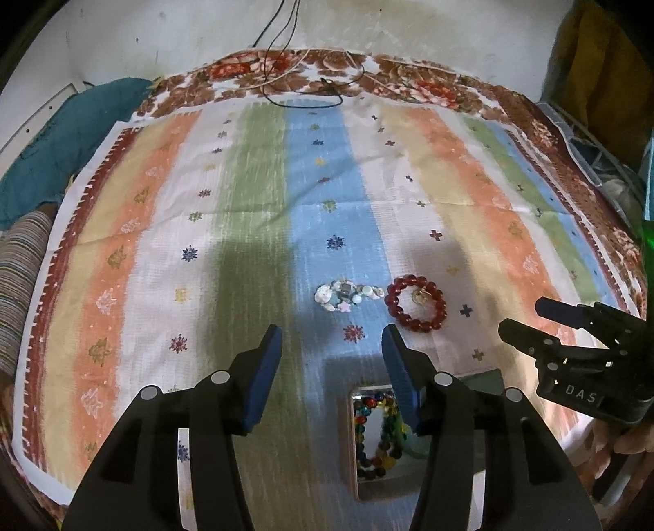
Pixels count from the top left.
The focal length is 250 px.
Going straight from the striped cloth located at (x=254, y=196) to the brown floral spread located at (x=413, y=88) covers 66.1 centimeters.
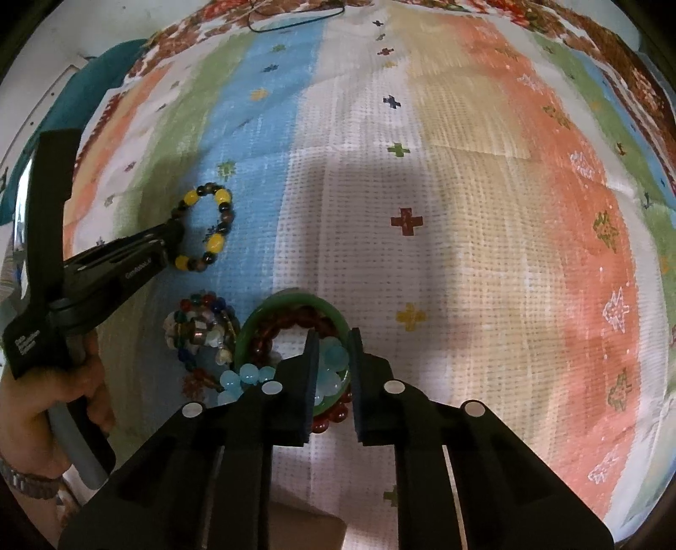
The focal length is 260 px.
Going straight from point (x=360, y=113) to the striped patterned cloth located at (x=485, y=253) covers 14.5 centimeters.
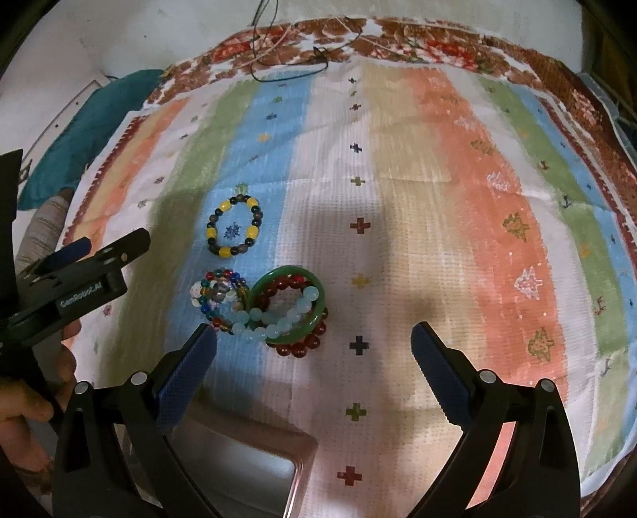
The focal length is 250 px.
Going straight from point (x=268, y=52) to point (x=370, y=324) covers 76.3 centimeters.
